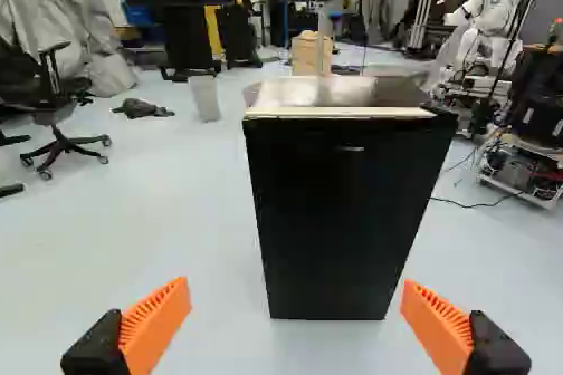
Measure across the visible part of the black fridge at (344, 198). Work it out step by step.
True span: about 44.7 cm
Endpoints: (254, 198), (429, 198)
Apparent span = 429 - 254 = 175 px
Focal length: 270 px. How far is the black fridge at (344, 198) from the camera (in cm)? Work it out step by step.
Distance from the camera = focal length * true span / apparent span = 270 * 44.7 / 175 = 69.0 cm
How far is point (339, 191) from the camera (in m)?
0.67
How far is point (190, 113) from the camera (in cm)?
294.6
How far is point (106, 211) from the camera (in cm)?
158.5
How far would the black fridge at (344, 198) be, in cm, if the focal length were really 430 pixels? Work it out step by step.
Distance from the camera = focal length * true span / apparent span = 430 * 44.7 / 175 = 109.8 cm
